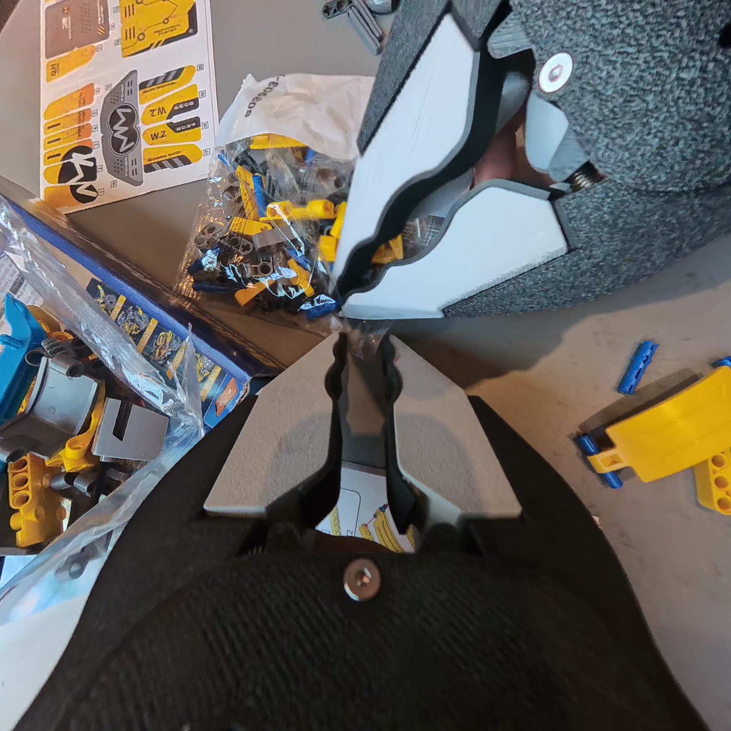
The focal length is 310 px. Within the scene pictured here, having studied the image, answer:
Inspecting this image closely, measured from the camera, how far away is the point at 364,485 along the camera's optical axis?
148mm

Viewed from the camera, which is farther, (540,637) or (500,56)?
(500,56)

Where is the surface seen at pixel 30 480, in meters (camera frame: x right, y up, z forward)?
(-0.150, -0.051, 0.137)

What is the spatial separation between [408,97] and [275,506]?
11.2 cm

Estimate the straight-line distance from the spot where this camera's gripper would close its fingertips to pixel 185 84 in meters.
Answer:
0.197

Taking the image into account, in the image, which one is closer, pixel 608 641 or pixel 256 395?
pixel 608 641

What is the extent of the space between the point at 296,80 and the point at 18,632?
316 millimetres

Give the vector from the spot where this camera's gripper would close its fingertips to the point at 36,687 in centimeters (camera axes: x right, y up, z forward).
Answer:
(-17.2, -18.4, 0.9)

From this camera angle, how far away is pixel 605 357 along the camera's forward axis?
5.44 inches

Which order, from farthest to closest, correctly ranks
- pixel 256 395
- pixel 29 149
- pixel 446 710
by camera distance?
pixel 29 149 → pixel 256 395 → pixel 446 710

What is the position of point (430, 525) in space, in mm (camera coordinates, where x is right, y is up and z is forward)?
(14, -36, 69)

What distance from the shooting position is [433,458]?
7.5cm

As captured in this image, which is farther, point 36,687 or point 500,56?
point 36,687

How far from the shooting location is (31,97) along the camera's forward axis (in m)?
0.210

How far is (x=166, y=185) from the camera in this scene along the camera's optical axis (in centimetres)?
18.5

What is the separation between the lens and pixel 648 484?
0.130 m

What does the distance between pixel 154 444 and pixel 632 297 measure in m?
0.221

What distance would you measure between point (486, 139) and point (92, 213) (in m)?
0.233

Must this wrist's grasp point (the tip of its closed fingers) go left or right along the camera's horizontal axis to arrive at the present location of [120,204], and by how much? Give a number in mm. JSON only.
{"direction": "left", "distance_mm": 151}

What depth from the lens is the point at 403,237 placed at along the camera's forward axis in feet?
0.515

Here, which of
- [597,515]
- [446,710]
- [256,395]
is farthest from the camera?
[597,515]

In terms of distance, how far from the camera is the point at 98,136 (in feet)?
0.645

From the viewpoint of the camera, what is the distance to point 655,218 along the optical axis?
62 mm

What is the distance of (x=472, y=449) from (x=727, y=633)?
0.149m

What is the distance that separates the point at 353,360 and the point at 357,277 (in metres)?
0.041

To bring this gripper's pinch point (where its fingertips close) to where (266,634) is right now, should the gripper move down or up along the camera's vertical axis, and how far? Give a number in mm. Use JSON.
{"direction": "down", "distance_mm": 54}

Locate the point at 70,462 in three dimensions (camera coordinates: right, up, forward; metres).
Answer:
(-0.134, -0.044, 0.140)
